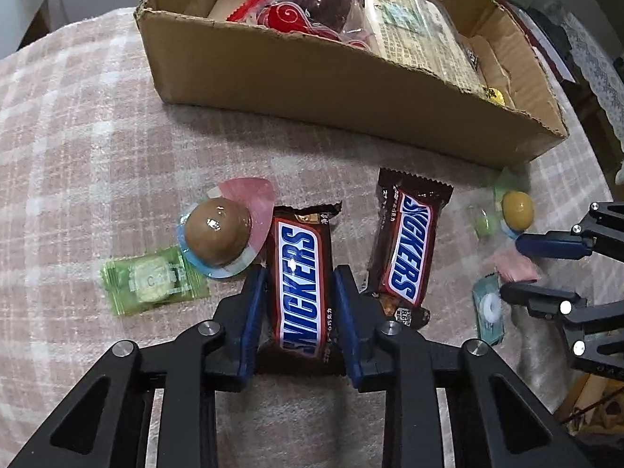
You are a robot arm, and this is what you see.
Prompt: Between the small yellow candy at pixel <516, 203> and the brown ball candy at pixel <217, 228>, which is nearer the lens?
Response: the brown ball candy

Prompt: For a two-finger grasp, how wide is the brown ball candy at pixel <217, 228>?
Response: 2.6 cm

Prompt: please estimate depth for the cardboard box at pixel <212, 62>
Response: 11.1 cm

